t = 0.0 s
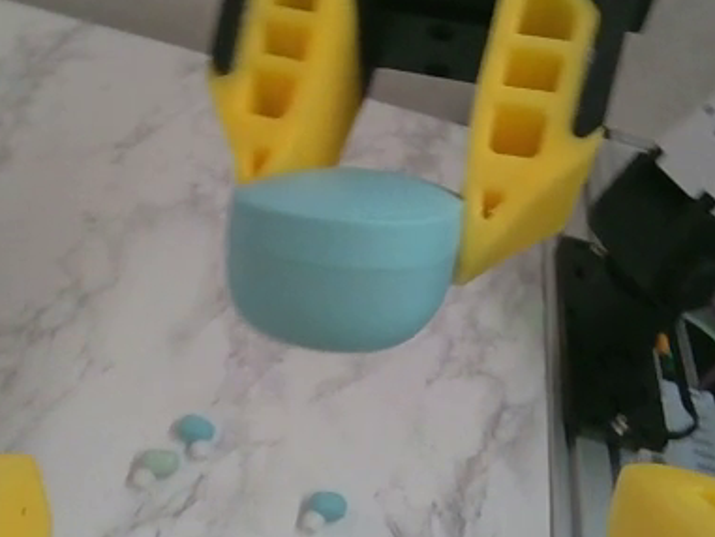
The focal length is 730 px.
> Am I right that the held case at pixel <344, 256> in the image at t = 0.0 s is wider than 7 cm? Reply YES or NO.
NO
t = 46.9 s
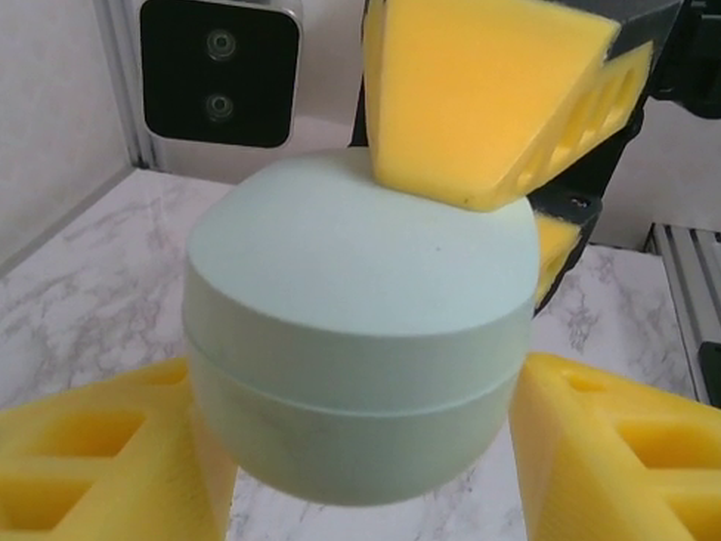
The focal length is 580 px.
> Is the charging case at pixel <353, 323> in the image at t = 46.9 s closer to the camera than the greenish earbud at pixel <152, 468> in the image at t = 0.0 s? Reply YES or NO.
YES
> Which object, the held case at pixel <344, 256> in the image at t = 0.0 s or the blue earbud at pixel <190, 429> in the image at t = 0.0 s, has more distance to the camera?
The blue earbud
